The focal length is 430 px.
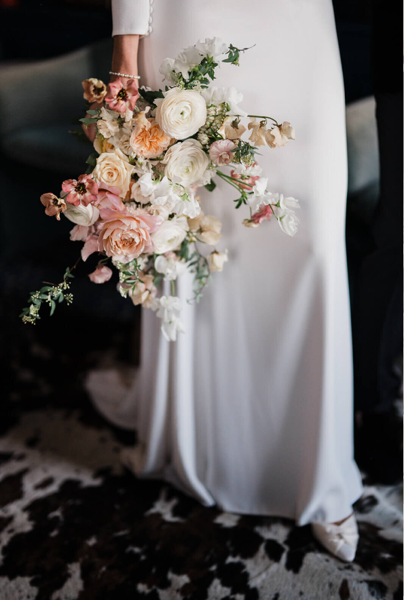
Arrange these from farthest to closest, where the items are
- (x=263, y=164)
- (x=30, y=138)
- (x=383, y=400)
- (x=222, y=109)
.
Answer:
(x=30, y=138), (x=383, y=400), (x=263, y=164), (x=222, y=109)

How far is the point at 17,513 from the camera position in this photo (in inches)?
49.6

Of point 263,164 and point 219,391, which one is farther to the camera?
point 219,391

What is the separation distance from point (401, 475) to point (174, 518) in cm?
72

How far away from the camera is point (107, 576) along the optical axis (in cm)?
108

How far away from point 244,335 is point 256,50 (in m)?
0.68

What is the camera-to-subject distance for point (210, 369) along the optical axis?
121cm

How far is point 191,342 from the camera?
1.20 meters

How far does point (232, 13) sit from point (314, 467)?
109 centimetres

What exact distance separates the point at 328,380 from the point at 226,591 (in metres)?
0.57

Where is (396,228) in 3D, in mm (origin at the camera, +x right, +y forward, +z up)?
(572, 1263, 210)

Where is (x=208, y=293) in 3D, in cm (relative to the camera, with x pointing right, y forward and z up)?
(2, 116, 2)

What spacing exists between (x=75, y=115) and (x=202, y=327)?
1.05m

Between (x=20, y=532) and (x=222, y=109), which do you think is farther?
(x=20, y=532)

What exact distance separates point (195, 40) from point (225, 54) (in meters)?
0.08

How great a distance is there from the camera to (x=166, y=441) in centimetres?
133

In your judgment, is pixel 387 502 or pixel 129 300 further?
pixel 129 300

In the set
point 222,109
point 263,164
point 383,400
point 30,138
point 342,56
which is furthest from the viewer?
point 30,138

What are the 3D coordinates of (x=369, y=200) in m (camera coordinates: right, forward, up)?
(0.57, 1.47, 0.34)

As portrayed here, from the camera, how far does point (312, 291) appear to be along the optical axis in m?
1.05

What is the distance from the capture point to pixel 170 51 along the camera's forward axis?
0.95 metres

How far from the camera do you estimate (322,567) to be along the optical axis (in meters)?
1.09

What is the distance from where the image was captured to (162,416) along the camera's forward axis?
1.28m
